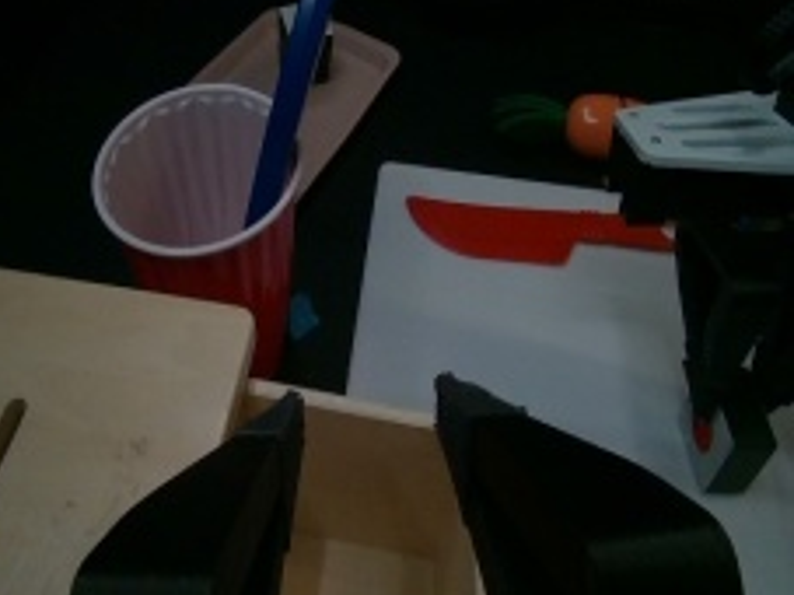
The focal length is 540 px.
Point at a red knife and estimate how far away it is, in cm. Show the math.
Location: (533, 225)
Edges: (535, 265), (539, 212)
Apparent size = sqrt((539 - 535)^2 + (265 - 212)^2) = 53 px
True size: about 3.5 cm
Distance = focal length * true size / apparent size = 540 * 3.5 / 53 = 35.7 cm
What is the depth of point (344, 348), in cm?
31.5
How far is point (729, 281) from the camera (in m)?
0.218
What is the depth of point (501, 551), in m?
0.114
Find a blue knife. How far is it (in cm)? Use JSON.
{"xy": [306, 78], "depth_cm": 22.0}
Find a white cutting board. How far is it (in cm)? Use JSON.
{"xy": [564, 341], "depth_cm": 31.6}
